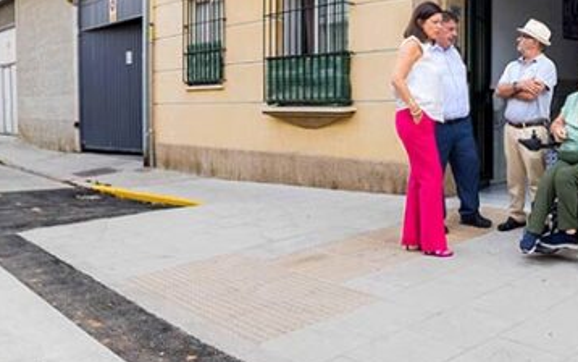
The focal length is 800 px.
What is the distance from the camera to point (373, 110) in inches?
372

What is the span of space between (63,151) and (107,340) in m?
15.3

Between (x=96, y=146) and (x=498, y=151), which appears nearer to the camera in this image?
(x=498, y=151)

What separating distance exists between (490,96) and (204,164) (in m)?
5.29

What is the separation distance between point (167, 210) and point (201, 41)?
15.0ft

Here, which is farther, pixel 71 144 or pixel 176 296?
pixel 71 144

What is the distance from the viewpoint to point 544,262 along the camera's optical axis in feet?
18.6

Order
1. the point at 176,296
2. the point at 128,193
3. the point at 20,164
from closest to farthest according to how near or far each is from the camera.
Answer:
the point at 176,296, the point at 128,193, the point at 20,164

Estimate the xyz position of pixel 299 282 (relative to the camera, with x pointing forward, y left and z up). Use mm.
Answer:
(5603, -77, -713)

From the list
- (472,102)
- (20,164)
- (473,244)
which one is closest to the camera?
(473,244)

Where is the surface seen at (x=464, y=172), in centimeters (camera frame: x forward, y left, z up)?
(703, -157, 8)

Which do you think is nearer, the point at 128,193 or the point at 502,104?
the point at 502,104

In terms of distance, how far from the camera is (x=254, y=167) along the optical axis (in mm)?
11624

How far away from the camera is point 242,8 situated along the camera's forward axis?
39.0 feet

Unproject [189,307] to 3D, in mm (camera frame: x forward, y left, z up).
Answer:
(5117, 624, -809)

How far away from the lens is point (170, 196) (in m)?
10.6

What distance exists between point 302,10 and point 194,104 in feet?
9.79

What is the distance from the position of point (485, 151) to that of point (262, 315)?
5.19 m

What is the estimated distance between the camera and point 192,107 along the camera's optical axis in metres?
13.3

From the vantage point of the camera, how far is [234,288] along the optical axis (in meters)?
5.55

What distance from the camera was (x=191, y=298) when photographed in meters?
5.34

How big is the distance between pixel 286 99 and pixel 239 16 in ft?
6.07

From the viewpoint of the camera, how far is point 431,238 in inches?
239
